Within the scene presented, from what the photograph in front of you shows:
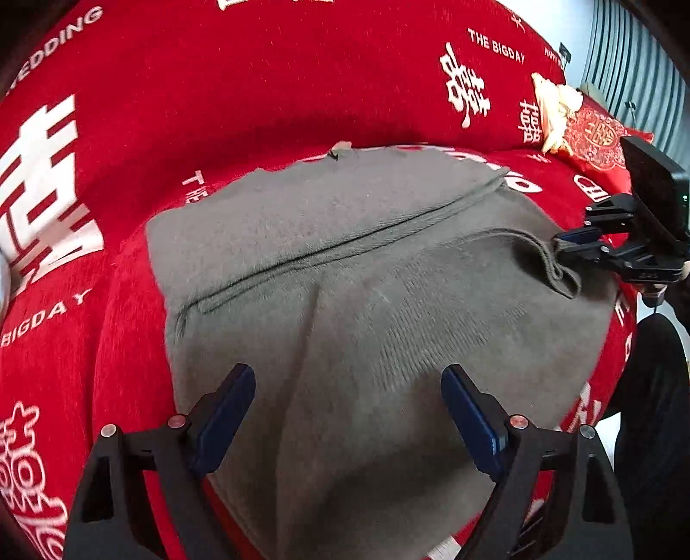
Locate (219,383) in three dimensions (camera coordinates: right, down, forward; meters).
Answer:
(-0.069, 0.048, 0.126)

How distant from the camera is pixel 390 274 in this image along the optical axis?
0.180 meters

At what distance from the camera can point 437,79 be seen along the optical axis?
1.220 feet

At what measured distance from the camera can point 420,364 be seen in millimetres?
134

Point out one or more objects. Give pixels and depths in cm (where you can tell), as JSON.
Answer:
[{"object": "cream cloth", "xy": [554, 108]}, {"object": "grey knit sweater", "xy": [388, 267], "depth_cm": 18.6}, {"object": "red cover", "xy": [216, 86], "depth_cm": 23.9}, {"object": "red patterned cushion", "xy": [600, 138]}]

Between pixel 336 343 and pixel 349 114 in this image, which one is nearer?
pixel 336 343

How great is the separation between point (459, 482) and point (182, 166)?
1.437 ft

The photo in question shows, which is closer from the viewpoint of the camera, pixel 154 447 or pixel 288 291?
pixel 154 447

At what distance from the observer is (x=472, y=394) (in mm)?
88

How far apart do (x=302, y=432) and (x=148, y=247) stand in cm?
21.9

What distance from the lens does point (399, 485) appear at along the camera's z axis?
0.093m

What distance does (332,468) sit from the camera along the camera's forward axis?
100mm

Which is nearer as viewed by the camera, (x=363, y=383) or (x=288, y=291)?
(x=363, y=383)

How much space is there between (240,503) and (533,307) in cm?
21.7

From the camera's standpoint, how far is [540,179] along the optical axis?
0.454m

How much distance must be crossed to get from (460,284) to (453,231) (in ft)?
0.255

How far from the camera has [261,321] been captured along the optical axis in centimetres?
15.6

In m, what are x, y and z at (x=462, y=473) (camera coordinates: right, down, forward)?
(0.052, 0.082, 0.093)
